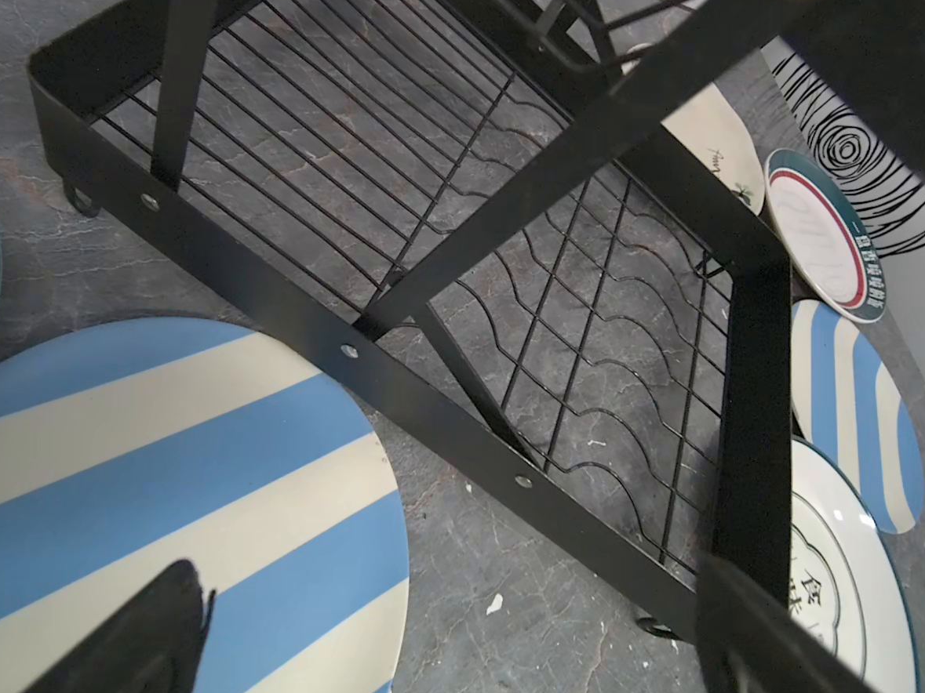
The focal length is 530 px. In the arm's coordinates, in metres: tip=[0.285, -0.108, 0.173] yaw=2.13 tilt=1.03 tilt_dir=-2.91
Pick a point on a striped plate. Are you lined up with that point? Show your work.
Striped plate: at (151, 443)
Spot straight below the gripper: (262, 584)
Offset right in the image ~ -0.054 m
Offset up in the image ~ 0.050 m
Image right, in the arm's axes = (cos(yaw), sin(yaw)) = (cos(2.13), sin(2.13)) = (-0.531, 0.848)
Image up, in the arm's axes = (-sin(yaw), cos(yaw)) = (-0.848, -0.531)
Move = offset right * image right + offset up * image up = -0.054 * (-0.531, 0.848) + 0.050 * (-0.848, -0.531) = (-0.014, -0.072) m
Goal = tip + move = (0.285, -0.108) + (-0.014, -0.072) = (0.271, -0.180) m
Distance to move = sqrt((-0.014)**2 + (-0.072)**2) = 0.073 m
Lined up (within 0.02 m)? 0.073 >= 0.02, so no
